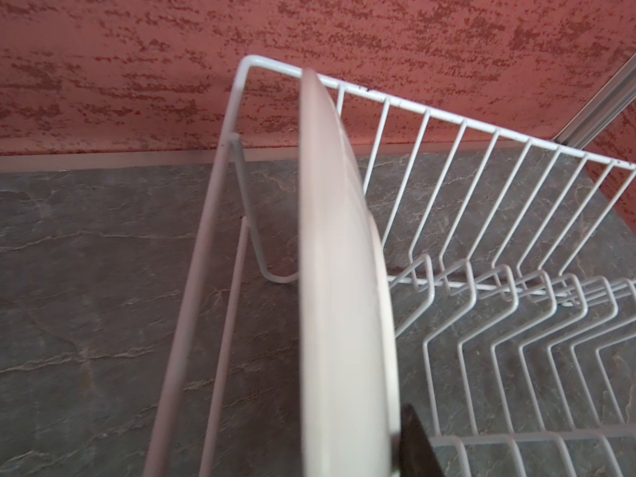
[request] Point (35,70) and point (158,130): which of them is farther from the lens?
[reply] point (158,130)
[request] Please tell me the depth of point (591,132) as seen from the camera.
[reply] 17.2in
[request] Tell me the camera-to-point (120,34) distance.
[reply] 8.5in
